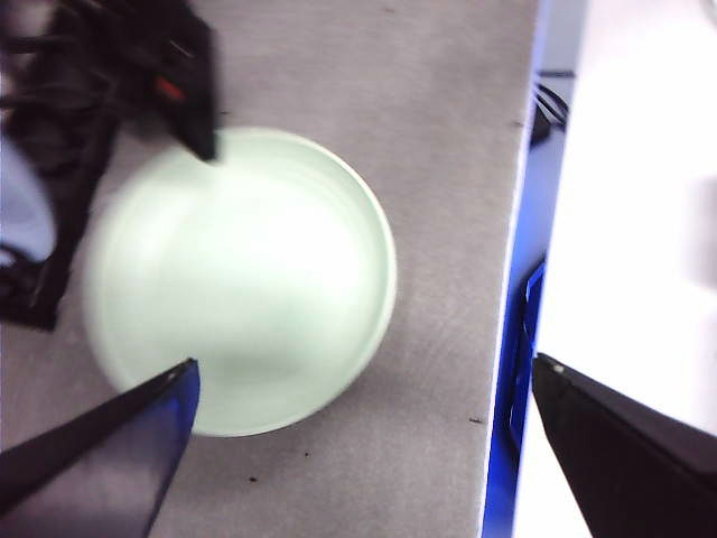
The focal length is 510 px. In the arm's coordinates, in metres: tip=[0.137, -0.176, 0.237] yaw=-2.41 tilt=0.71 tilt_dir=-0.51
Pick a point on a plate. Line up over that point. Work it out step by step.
Plate: pixel (242, 281)
Going straight down, the gripper lands at: (464, 417)
Offset right in the picture ≈ -0.141 m
Offset up in the picture ≈ 0.090 m
Picture right, in the arm's axes = (cos(yaw), sin(yaw)) = (cos(-2.41), sin(-2.41)) = (-0.744, -0.668)
Picture up, in the arm's axes = (-sin(yaw), cos(yaw)) = (0.668, -0.744)
Move = offset right × picture right + offset up × picture up = -0.141 × (-0.744, -0.668) + 0.090 × (0.668, -0.744) = (0.165, 0.027) m
Goal = tip + move = (0.137, -0.176) + (0.165, 0.027) = (0.302, -0.149) m
Length of the move = √(0.165² + 0.027²) = 0.167 m
Lined up before the move (within 0.02 m)? 0.167 ≥ 0.02, so no
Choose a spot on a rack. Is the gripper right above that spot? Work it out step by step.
Rack: pixel (33, 281)
Going straight down, the gripper lands at: (464, 417)
Offset right in the picture ≈ -0.336 m
Offset up in the picture ≈ 0.109 m
Picture right, in the arm's axes = (cos(yaw), sin(yaw)) = (cos(-2.41), sin(-2.41)) = (-0.744, -0.668)
Picture up, in the arm's axes = (-sin(yaw), cos(yaw)) = (0.668, -0.744)
Move = offset right × picture right + offset up × picture up = -0.336 × (-0.744, -0.668) + 0.109 × (0.668, -0.744) = (0.323, 0.143) m
Goal = tip + move = (0.137, -0.176) + (0.323, 0.143) = (0.460, -0.033) m
Length of the move = √(0.323² + 0.143²) = 0.353 m
Lined up (within 0.02 m)? 0.353 ≥ 0.02, so no
